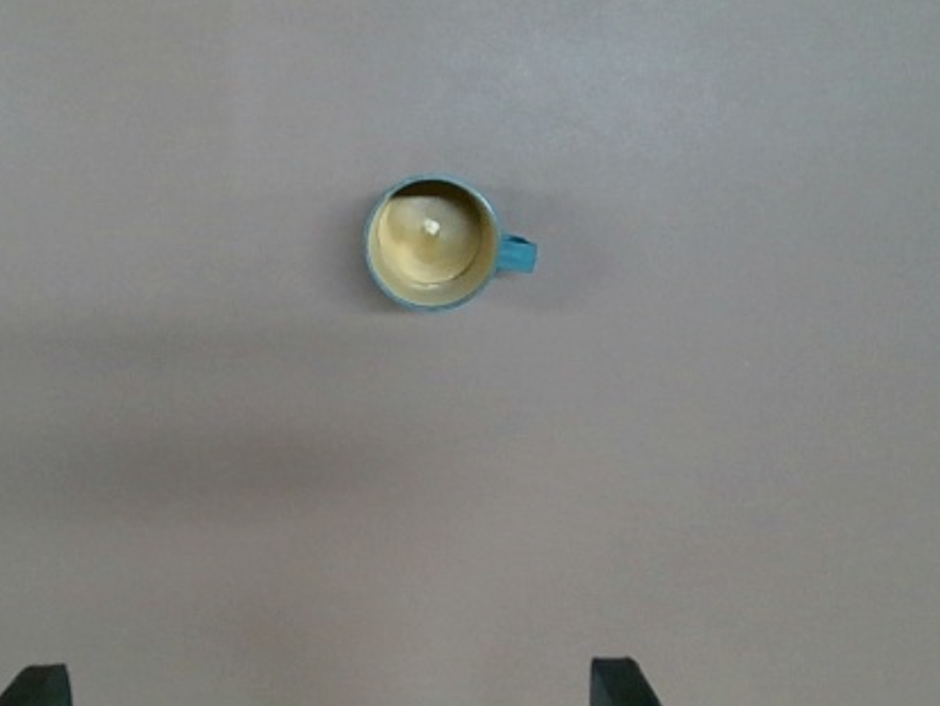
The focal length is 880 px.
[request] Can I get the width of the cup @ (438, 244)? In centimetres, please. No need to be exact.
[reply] ~10 cm
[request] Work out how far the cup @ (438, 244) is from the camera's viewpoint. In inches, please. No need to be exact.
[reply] ~24 in
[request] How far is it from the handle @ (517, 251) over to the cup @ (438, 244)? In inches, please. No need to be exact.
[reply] ~2 in
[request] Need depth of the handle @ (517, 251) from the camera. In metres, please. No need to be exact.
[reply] ~0.60 m
